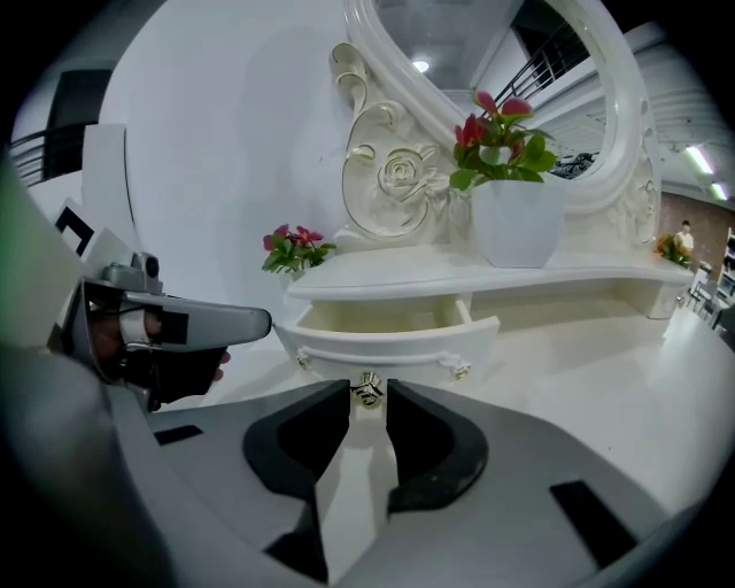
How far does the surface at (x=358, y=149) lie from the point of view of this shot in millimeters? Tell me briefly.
189 millimetres or so.
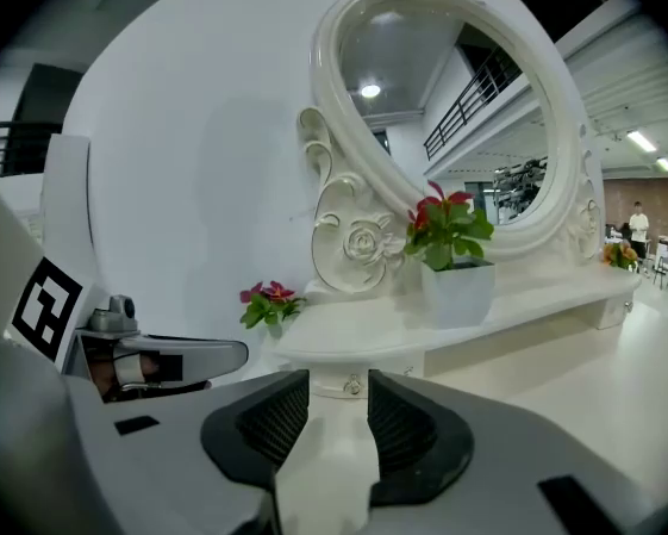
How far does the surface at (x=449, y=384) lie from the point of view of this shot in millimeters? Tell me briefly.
182 millimetres or so.
